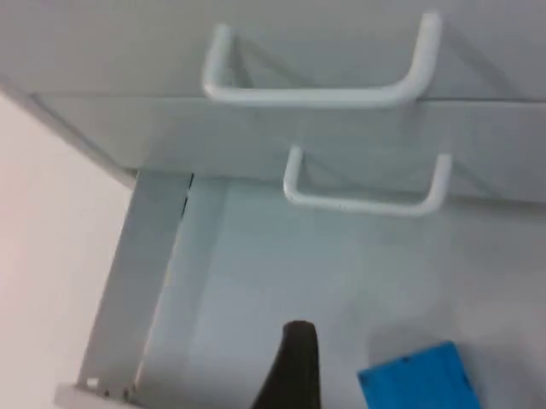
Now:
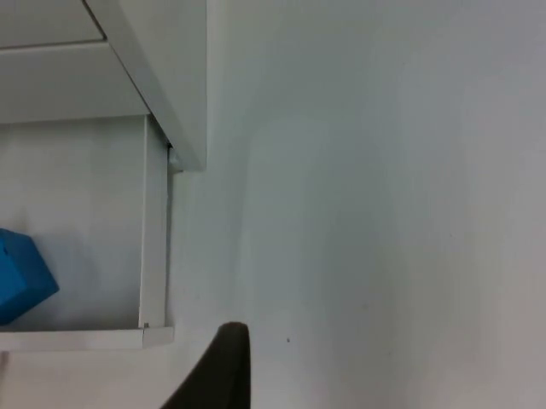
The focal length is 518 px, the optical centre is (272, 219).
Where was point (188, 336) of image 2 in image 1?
out of view
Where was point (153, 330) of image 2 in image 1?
out of view
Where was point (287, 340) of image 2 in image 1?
out of view
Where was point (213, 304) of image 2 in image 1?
out of view
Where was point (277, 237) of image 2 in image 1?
out of view
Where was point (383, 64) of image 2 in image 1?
out of view
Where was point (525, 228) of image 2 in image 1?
out of view
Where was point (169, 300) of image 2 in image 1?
out of view
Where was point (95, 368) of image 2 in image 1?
out of view
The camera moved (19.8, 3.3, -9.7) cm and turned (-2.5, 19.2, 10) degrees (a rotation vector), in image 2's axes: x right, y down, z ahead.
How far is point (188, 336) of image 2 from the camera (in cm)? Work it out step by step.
Match in image 1: out of view, so can't triangulate
Depth by eye ~ 39.1 cm
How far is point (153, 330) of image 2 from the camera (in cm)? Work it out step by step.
Match in image 1: out of view, so can't triangulate
Depth by eye ~ 34.8 cm
